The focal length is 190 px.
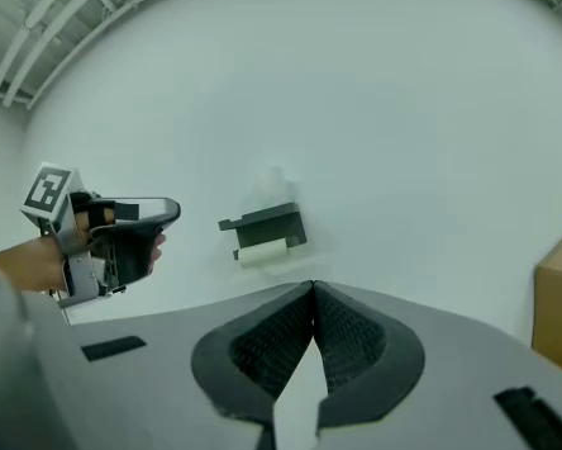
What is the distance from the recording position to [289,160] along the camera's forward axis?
467 mm

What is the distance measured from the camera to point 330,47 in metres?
0.430

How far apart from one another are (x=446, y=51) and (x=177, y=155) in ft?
3.257

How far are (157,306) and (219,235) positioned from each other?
325 mm

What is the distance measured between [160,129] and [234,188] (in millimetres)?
338

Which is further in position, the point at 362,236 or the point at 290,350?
the point at 362,236

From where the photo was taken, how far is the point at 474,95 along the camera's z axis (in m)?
0.343

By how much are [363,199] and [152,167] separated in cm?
62.3

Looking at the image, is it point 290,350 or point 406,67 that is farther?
point 406,67

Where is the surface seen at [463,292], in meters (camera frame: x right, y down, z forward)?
(0.501, 0.218, 0.393)

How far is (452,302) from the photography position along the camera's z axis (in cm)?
40.1

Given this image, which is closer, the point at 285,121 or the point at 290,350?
the point at 290,350

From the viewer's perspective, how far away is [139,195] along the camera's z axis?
547 mm

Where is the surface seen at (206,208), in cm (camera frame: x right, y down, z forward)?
(-19.9, -4.0, 51.1)

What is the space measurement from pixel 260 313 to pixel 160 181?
594 mm

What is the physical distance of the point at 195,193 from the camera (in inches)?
20.28

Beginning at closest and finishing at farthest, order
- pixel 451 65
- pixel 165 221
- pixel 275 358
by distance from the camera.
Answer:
pixel 275 358, pixel 165 221, pixel 451 65

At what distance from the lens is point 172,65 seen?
522 mm

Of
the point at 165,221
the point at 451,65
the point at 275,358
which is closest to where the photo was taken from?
the point at 275,358

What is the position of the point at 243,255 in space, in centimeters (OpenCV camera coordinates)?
(-7.5, 6.1, 39.1)

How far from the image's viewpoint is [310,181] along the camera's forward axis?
459 mm

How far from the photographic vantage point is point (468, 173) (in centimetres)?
37.2

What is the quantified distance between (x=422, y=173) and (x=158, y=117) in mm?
822
